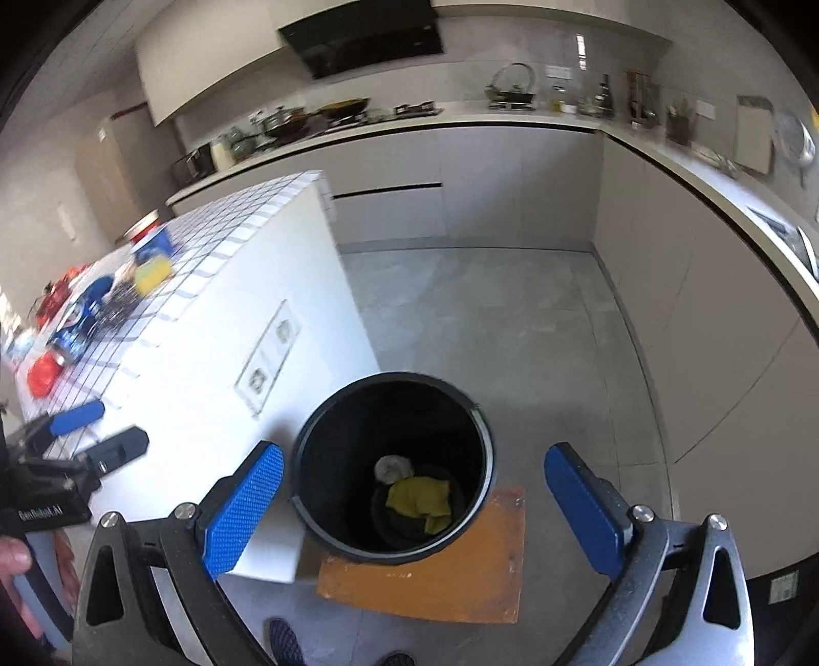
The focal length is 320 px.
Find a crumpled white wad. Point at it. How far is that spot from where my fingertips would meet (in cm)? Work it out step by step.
Where the fingertips would meet: pixel (414, 440), depth ≈ 12.9 cm
Crumpled white wad: pixel (393, 467), depth ≈ 50.9 cm
Ahead = object depth - fingertip depth = 50.9 - 12.9 = 38.0 cm
Right of the fingertips ≈ -3.3 cm
Down from the fingertips ≈ 15.7 cm
Total distance = sqrt(ahead^2 + right^2 + down^2) = sqrt(38.0^2 + (-3.3)^2 + 15.7^2) = 41.2 cm
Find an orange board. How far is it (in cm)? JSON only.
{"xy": [461, 579], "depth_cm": 41.6}
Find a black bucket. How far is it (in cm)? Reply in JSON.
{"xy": [318, 446], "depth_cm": 38.9}
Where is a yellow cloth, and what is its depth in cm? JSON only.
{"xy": [417, 500], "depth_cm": 49.0}
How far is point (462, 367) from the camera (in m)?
1.238
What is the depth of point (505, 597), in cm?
38.1
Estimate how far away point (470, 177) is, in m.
1.442
